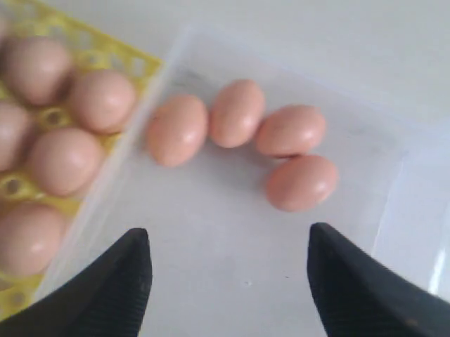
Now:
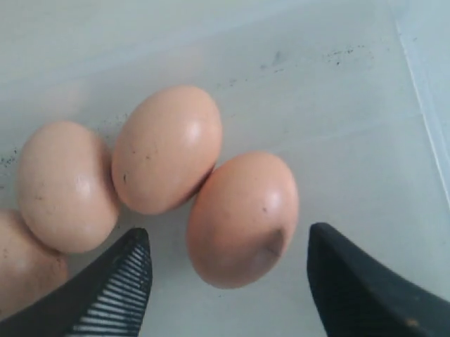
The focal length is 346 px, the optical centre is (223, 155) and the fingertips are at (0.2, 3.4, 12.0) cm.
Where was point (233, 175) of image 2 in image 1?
[314, 162]
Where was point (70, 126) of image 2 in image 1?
[257, 90]
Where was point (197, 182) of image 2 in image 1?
[291, 154]
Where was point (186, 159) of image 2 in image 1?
[296, 142]
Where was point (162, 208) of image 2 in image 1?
[269, 154]
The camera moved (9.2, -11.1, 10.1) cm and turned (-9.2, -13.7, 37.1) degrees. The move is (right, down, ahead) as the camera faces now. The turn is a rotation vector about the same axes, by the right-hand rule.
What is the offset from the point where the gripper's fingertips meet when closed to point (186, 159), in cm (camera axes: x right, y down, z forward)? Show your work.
In image 1: (296, 142)
Lens distortion: small
Without the rotation = (296, 142) rotated by (9.2, 13.7, -37.1) degrees = (342, 12)
Disparity in x = 342 - 186 = 156 px
Pixels from centre = 342 - 223 = 119 px
Depth = (focal length × move right - pixels from centre × move ahead) / disparity = (346 × 9.2 - 119 × 10.1) / 156 = (3183.2 - 1201.9) / 156 = 1981.3 / 156 = 12.7 cm
Right of the camera = (x - centre x) × depth / focal length = (186 - 223) × 12.7 / 346 = -1.4 cm
Down from the camera = (y - centre y) × depth / focal length = (159 - 155) × 12.7 / 346 = 0.1 cm
From the fingertips = (right, down, depth) - fingertips = (-1.4, 0.1, 12.7) - (0.2, 3.4, 12.0) = (-1.6, -3.3, 0.7) cm
Would closing now pinch that exact spot? no
